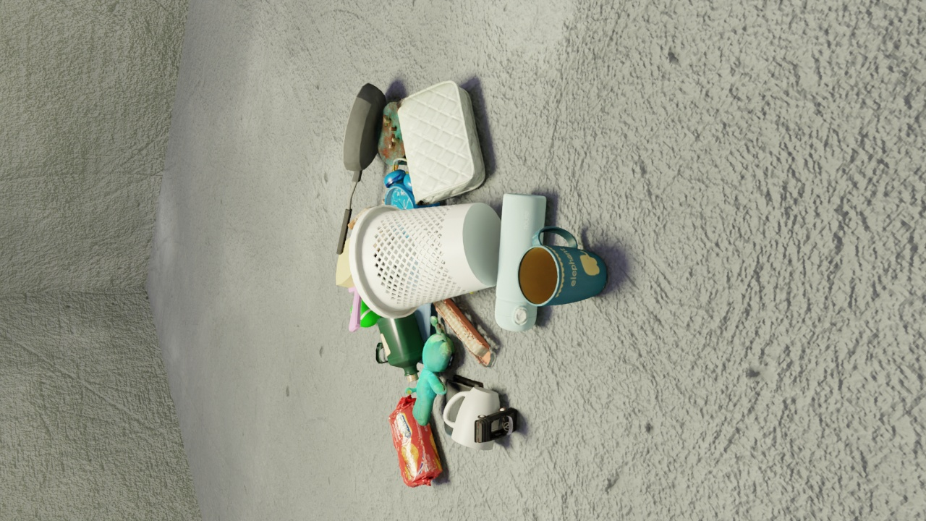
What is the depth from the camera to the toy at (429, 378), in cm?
120.7
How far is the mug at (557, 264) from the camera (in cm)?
91.2
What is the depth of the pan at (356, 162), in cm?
135.6
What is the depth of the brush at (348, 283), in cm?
140.3
